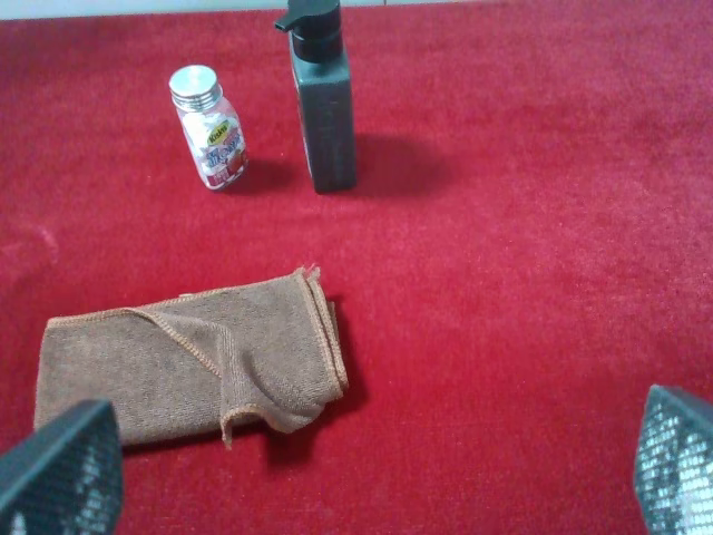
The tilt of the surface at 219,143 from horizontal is 89°.
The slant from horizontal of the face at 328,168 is 90°.
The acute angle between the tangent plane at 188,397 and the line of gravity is 82°.
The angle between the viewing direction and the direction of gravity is 36°.
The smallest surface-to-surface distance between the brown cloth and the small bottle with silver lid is 10 cm.
